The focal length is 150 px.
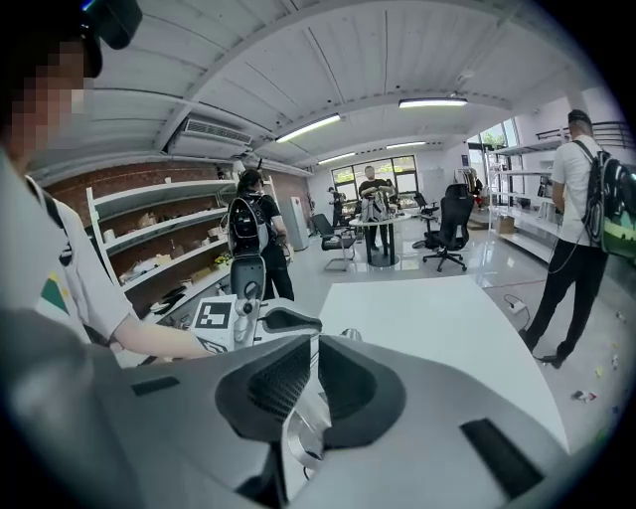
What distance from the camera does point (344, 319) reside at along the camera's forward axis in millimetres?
487

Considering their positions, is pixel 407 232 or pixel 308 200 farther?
pixel 308 200

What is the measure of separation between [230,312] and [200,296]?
2.447 metres

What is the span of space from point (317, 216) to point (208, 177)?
2206 millimetres

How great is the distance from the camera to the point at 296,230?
408.7 centimetres

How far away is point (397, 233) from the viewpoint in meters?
3.711

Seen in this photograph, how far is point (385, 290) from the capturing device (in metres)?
0.569

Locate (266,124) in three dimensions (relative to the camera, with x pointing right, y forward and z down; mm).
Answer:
(-878, 2160, -2561)

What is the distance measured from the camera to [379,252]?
285.9 cm

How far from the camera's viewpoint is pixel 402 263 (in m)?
2.258

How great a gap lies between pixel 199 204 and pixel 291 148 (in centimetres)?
278.4

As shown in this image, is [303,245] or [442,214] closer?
[442,214]

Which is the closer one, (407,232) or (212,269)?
(212,269)

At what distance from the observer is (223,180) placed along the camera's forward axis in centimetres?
189.6

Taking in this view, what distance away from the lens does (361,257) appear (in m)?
2.881

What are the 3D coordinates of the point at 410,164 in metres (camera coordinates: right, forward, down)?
(3.365, 4.155, -3.389)

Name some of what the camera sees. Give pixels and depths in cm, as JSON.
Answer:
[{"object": "black office chair", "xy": [452, 224], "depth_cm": 144.3}]

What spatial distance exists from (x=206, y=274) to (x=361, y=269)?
8.092 ft
